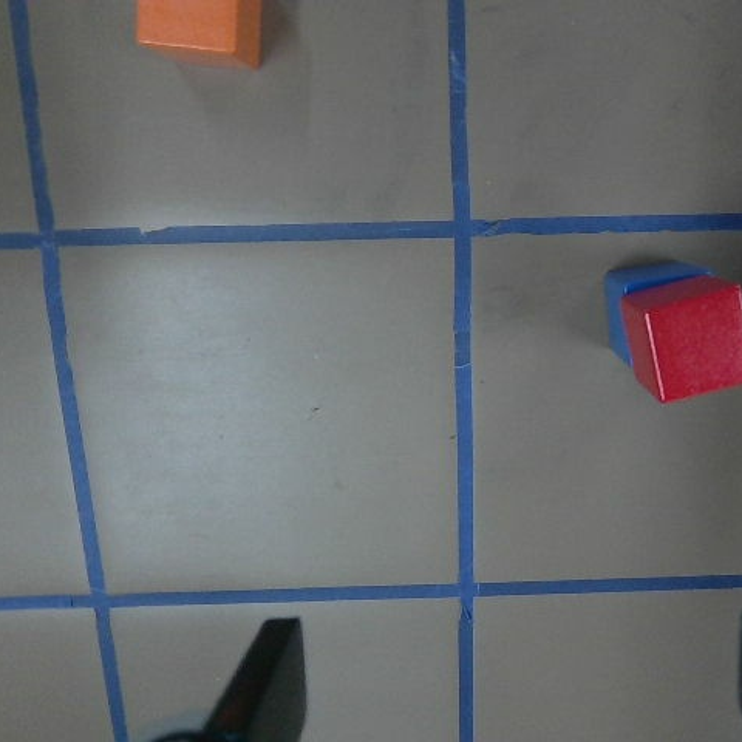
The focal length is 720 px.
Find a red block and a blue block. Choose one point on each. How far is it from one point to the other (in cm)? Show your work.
Red block: at (685, 325), depth ~ 34.9 cm
Blue block: at (623, 282), depth ~ 39.9 cm
Gap in the image plane ~ 3.3 cm
Depth gap = 39.9 - 34.9 = 5.0 cm
Total distance = sqrt(gap in the image plane**2 + depth gap**2) = sqrt(3.3**2 + 5.0**2) = 6.0 cm
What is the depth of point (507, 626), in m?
0.496
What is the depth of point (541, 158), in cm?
42.0
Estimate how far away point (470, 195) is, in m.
0.424
